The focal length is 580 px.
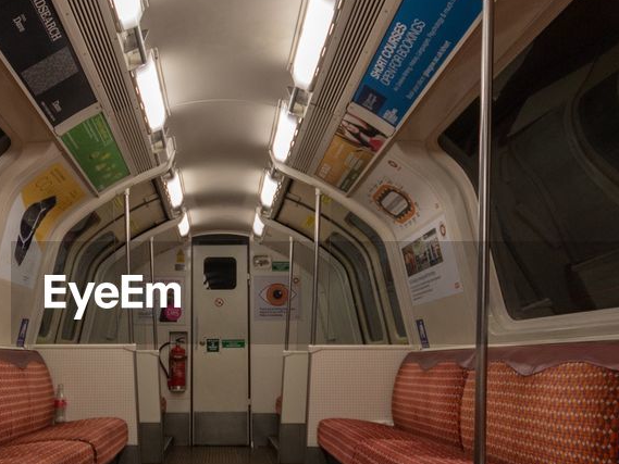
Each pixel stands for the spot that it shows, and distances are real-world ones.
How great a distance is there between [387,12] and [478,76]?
2.38ft

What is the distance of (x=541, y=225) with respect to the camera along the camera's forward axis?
3760 millimetres

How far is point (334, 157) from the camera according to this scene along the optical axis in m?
5.08

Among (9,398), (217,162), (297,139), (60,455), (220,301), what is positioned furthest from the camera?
(220,301)

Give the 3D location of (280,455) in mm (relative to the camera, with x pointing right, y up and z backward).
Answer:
(-324, -2315, -5753)

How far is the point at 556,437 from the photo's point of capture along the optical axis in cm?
247

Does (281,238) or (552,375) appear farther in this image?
(281,238)

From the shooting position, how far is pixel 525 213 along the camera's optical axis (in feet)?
12.8

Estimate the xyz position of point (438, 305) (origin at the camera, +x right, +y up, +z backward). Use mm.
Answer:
(1038, -647, -5031)

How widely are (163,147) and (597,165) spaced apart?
346cm

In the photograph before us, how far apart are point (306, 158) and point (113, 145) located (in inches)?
66.9

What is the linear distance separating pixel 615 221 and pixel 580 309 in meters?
0.61

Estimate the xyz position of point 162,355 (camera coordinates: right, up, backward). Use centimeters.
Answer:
(-204, -171, -757)

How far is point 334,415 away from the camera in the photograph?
4.63 m

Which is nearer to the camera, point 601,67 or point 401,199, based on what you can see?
point 601,67

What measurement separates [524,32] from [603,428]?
196 centimetres

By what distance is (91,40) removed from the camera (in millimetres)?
3268

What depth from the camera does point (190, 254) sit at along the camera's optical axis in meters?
8.09

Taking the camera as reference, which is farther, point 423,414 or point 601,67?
point 423,414

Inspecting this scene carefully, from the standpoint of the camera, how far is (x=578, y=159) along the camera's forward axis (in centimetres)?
332

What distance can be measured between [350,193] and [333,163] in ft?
1.51

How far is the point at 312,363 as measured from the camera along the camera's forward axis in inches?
185

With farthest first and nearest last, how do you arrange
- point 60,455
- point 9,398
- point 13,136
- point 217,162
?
point 217,162 → point 13,136 → point 9,398 → point 60,455
